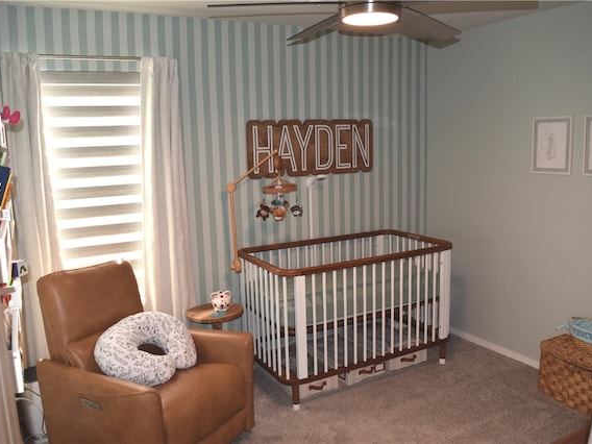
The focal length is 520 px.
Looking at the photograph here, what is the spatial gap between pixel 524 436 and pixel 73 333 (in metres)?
2.43

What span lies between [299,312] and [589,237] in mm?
1891

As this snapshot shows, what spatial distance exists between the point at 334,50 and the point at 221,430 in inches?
108

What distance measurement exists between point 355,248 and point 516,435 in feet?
5.98

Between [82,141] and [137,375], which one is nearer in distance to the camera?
[137,375]

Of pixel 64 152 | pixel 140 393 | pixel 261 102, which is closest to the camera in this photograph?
pixel 140 393

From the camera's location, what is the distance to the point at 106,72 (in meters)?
3.17

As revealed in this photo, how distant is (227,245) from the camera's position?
145 inches

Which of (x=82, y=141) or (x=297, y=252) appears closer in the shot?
(x=82, y=141)

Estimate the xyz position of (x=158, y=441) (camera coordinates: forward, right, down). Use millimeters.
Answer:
(2268, -591, 946)

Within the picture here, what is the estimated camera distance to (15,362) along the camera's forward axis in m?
2.05

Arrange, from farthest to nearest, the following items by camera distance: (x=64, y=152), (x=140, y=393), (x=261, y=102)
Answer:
(x=261, y=102), (x=64, y=152), (x=140, y=393)

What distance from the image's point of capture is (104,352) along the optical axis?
2.49 metres

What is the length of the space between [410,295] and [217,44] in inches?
83.4

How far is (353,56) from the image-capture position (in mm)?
4018

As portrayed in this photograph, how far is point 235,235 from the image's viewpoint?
3.57 meters

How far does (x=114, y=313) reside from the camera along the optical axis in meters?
2.84

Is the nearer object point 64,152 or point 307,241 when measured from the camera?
point 64,152

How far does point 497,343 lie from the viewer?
3.97 meters

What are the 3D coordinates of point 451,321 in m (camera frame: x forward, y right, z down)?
(4.39, 1.31, 0.84)

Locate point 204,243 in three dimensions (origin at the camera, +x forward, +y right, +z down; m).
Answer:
(3.60, -0.62, 0.15)

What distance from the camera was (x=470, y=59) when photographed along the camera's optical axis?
3.96 metres

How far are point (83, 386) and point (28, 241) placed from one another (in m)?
1.01
